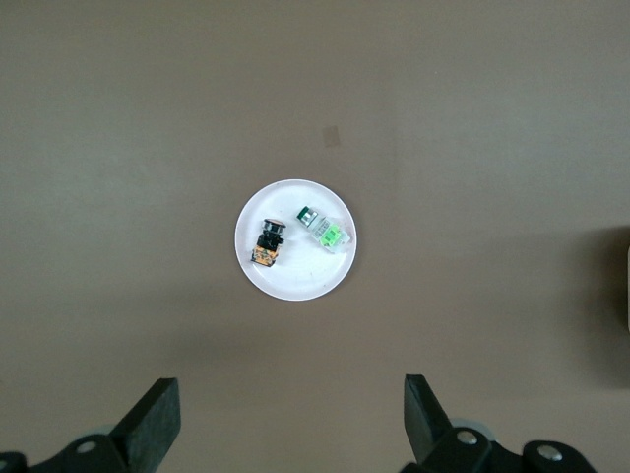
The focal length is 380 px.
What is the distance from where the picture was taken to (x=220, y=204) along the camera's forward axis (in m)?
0.60

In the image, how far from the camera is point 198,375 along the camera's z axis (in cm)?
62.0

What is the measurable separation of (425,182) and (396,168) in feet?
0.16

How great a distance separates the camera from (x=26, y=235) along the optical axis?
2.014 ft

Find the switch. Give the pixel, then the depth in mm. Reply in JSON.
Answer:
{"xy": [268, 244], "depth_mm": 570}

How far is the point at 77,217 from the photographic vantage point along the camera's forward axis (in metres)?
0.61

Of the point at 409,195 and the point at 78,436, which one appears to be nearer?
the point at 409,195

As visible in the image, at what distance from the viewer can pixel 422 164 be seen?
1.902ft

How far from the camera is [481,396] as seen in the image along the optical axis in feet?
1.98

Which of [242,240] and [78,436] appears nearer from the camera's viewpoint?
[242,240]

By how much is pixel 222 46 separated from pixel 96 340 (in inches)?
20.11

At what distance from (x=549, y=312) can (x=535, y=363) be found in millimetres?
82

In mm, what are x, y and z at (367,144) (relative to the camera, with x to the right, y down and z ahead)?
(75, -147, 581)

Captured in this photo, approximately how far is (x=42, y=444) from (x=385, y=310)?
0.62 metres

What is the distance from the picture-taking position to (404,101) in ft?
1.88

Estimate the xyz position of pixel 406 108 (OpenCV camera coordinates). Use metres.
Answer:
(0.133, -0.199, 0.575)

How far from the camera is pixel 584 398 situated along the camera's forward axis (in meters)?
0.60
